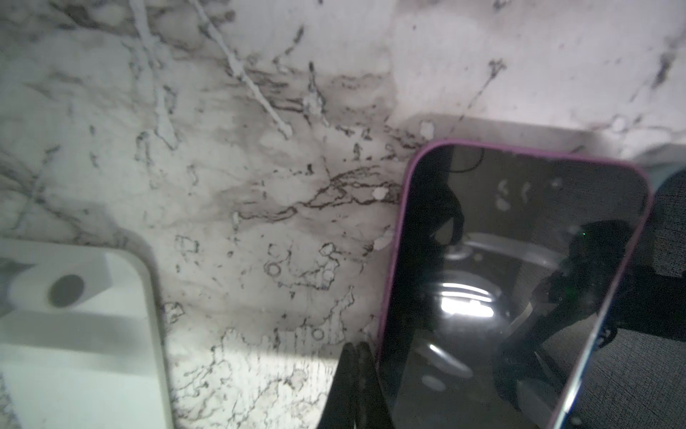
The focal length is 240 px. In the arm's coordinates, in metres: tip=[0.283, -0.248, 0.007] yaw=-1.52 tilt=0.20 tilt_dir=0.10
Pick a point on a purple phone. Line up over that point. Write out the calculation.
Purple phone: pixel (518, 230)
Spot straight below the gripper: (351, 350)
Gap right in the image ≈ 0.056 m
Gap up in the image ≈ 0.050 m
Image right, in the arm's axes = (cos(yaw), sin(yaw)) = (cos(-1.52), sin(-1.52)) = (0.051, -0.999)
Image up, in the arm's axes = (-sin(yaw), cos(yaw)) = (0.999, 0.051)
Move = gap right × image right + gap up × image up = 0.056 × (0.051, -0.999) + 0.050 × (0.999, 0.051) = (0.053, -0.053) m
Target = tip + move = (0.283, -0.248) + (0.053, -0.053) = (0.336, -0.301) m
Length of the move = √(0.053² + (-0.053)²) = 0.075 m
Lined up already (within 0.02 m)? 0.075 ≥ 0.02, so no
